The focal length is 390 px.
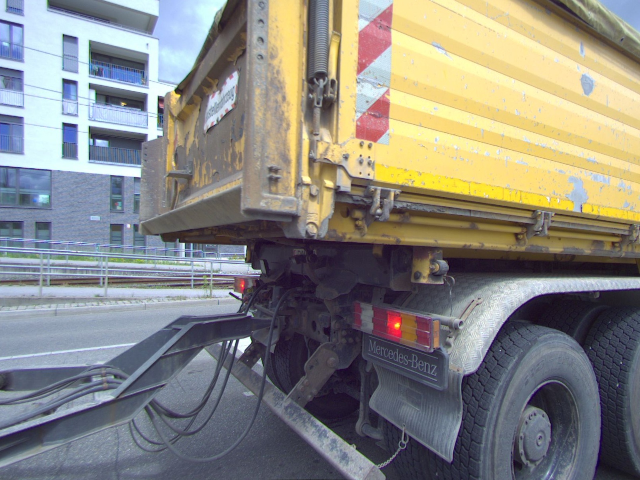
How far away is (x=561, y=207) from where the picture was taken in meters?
2.00

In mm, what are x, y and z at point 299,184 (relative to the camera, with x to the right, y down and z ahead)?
(-72, -189, 1390)

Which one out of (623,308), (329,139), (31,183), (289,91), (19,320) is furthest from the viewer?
(31,183)

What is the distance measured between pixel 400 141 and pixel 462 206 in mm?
855

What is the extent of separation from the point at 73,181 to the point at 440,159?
3122 cm

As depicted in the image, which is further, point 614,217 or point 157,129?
point 157,129

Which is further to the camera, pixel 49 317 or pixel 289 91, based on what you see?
pixel 49 317

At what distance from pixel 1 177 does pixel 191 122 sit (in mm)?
34705

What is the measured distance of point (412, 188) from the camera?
157 cm

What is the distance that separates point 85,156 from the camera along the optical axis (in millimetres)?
27270

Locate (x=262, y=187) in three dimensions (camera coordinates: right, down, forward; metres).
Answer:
(-0.21, -0.19, 1.44)

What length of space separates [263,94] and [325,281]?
3.95 ft

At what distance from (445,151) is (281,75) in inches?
24.1

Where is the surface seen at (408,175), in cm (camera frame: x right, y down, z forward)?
(35, -24, 156)

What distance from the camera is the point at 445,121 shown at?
141 centimetres

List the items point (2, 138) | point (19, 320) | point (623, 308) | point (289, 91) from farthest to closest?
point (2, 138) > point (19, 320) > point (623, 308) > point (289, 91)

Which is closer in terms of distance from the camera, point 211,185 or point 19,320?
point 211,185

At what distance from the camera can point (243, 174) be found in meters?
1.17

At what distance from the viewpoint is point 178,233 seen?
2187 millimetres

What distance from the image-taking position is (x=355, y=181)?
1.48m

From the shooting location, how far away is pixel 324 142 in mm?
1484

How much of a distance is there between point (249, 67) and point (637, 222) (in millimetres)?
2640

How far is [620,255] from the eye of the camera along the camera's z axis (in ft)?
8.29
